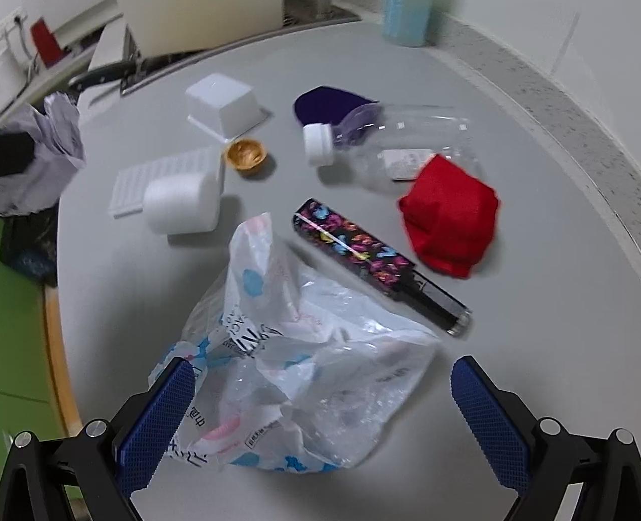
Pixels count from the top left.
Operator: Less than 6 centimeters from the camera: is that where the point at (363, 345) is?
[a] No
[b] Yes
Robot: a
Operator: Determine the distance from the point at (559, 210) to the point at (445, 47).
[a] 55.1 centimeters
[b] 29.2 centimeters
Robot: b
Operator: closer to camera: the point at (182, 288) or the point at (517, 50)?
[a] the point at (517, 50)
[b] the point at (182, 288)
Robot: b
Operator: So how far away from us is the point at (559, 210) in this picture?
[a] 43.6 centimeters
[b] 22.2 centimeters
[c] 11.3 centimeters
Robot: b
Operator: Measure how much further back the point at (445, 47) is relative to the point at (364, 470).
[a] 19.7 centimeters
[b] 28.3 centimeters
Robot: a
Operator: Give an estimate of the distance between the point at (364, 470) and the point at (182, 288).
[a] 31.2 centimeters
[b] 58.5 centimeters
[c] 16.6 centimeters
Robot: c
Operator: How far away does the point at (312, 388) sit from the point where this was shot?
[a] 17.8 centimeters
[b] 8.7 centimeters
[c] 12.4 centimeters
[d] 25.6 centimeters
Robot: c
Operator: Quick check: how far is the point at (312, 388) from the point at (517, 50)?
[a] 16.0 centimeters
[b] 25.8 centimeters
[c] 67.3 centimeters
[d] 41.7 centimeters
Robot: d
